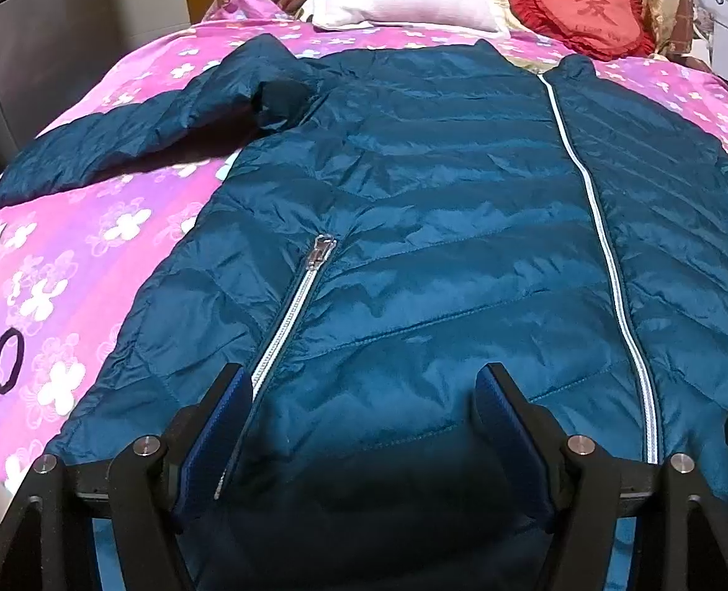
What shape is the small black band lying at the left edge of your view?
A ring or loop
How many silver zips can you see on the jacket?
Two
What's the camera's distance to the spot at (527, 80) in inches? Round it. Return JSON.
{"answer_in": 15}
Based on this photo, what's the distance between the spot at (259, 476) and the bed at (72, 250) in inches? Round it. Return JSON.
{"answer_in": 10}
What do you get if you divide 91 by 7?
13
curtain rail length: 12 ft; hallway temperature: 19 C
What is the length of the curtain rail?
12 ft
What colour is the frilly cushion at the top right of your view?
Red
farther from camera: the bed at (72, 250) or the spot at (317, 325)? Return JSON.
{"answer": "bed at (72, 250)"}
